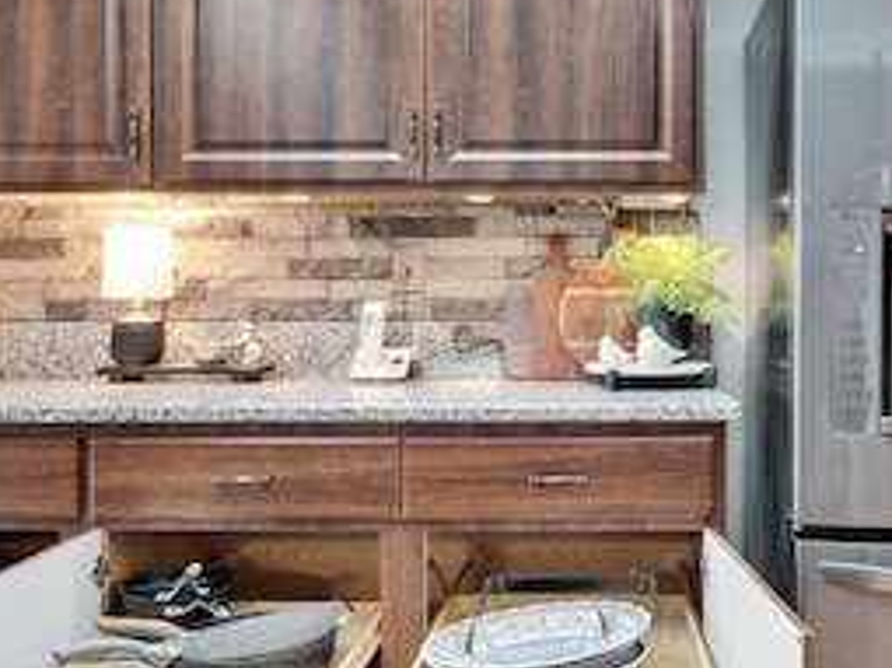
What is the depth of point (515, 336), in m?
2.742
